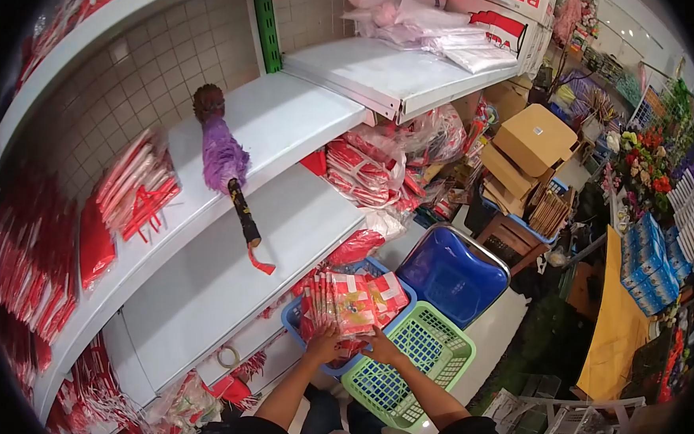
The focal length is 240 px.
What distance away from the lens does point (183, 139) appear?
0.41 metres

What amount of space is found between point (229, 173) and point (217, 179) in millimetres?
18

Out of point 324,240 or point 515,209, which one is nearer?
point 324,240

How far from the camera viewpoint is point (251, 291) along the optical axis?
0.58m

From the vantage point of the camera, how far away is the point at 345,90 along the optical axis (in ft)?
1.49

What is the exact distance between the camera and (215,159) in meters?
0.29

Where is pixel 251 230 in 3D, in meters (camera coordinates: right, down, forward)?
(-0.110, 0.015, 0.264)

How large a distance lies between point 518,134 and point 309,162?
2.553 feet

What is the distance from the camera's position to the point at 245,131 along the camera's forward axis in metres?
0.41

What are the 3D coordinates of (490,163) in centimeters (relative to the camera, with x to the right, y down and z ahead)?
(55.6, -21.0, 81.6)

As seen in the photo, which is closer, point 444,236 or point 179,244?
point 179,244

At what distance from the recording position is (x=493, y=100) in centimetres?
112.2

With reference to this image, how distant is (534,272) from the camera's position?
1.41 m

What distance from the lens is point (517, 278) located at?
59.16 inches

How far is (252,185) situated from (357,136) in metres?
0.55

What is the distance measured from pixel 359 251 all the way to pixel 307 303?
24.4 centimetres

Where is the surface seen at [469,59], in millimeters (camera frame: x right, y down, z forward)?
(333, -435, 504)

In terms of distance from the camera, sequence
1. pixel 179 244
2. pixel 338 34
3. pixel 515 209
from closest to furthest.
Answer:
1. pixel 179 244
2. pixel 338 34
3. pixel 515 209

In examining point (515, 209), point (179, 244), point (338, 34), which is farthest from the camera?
point (515, 209)

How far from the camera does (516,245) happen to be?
3.070 feet

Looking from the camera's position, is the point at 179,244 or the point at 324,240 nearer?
the point at 179,244

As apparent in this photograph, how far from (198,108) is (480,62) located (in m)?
0.73

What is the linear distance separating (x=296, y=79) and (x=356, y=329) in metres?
0.73
